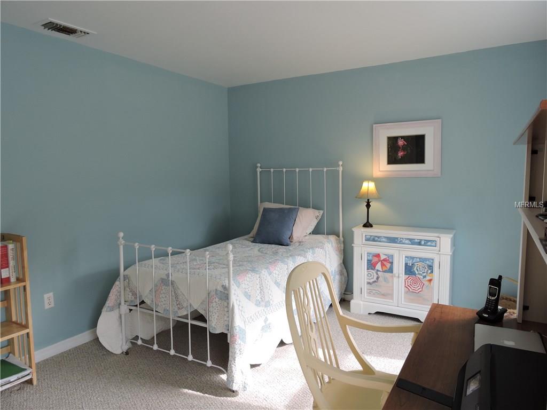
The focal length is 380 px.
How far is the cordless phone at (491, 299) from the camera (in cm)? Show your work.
Opposite edges: (501, 275), (483, 321)
Real span across the line of sight ≈ 22.3 cm
Span in pixels = √((501 − 483)² + (321 − 275)²) = 49 px
Distance = focal length × real span / span in pixels = 380 × 22.3 / 49 = 172.9 cm
